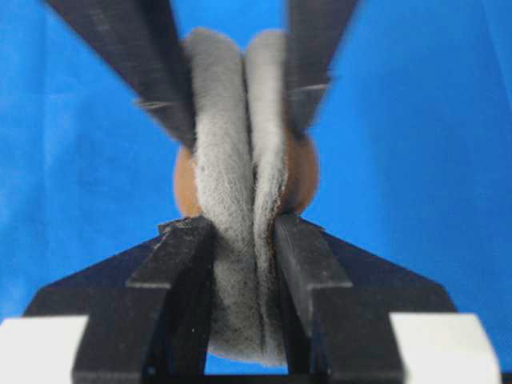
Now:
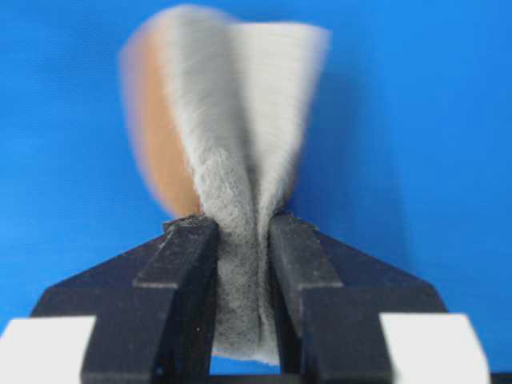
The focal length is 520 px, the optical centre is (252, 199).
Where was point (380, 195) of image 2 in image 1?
hidden
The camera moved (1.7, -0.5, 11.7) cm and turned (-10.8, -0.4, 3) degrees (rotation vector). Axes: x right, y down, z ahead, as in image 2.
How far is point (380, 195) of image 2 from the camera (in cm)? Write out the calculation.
Same point in image 1: hidden, so can't triangulate
Estimated depth ≈ 16.9 cm
